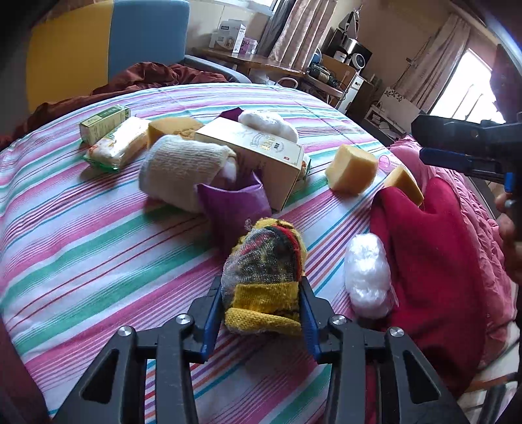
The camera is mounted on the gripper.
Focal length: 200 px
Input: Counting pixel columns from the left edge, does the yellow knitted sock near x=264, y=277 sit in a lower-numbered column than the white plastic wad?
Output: yes
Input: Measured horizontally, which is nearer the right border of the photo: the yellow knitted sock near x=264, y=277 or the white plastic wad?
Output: the white plastic wad
